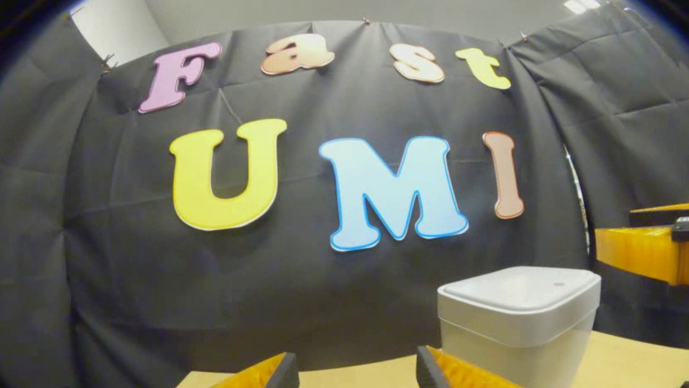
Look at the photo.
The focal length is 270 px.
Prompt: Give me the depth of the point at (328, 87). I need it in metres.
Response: about 0.811 m

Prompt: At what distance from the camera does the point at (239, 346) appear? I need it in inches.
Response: about 22.6 in

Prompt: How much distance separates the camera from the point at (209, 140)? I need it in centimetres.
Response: about 70.8 cm

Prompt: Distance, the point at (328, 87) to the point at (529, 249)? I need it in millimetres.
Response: about 923 mm

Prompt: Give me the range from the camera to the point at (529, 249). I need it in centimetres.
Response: about 76.8 cm

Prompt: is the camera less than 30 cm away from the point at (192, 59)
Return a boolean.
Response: false

